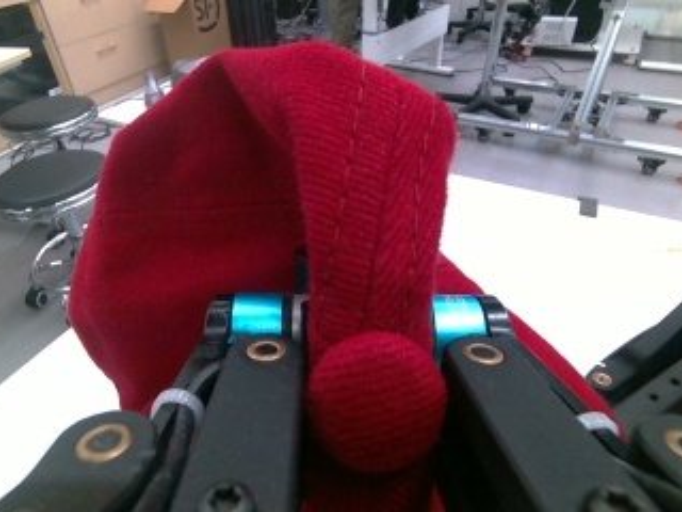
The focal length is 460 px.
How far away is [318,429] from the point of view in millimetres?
66

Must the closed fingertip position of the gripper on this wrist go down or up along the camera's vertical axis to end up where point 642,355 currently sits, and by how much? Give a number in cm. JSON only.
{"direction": "down", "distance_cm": 3.1}

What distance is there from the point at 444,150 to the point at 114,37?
124.36 inches

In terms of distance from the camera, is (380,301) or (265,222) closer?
(380,301)

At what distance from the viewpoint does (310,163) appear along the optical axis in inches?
2.91

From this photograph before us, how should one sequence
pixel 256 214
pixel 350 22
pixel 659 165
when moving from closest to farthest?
1. pixel 256 214
2. pixel 659 165
3. pixel 350 22

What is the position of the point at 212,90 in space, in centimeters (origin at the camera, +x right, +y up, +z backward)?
(-2.7, 3.5, -9.5)

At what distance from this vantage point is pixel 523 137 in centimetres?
224.6

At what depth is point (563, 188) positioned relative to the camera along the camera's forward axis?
1.884 m

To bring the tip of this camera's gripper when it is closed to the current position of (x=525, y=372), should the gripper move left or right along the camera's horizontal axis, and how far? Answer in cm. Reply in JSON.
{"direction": "right", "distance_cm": 2.7}

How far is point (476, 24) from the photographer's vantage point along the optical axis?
3.512m

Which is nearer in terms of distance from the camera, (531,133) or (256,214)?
(256,214)

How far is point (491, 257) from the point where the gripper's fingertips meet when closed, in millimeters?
464

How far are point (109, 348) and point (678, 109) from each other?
9.258 feet

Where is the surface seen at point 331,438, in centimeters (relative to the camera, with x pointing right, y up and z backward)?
(-0.1, -2.6, -6.6)

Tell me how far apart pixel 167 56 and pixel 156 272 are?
3.376 metres

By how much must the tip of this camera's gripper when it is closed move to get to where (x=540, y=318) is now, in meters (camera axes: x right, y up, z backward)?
(0.195, -0.054, -0.358)

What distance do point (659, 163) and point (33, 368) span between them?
2.222 m

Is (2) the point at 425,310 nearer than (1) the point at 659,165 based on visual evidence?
Yes

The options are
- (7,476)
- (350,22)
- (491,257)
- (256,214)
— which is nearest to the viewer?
(256,214)

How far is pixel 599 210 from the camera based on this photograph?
620 mm

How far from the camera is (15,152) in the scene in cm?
221.4

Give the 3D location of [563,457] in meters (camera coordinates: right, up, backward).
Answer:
(0.025, -0.022, -0.054)

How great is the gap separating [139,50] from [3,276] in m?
1.901

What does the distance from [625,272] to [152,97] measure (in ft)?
8.365

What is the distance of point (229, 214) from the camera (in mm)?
106

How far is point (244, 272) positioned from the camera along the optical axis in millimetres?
109
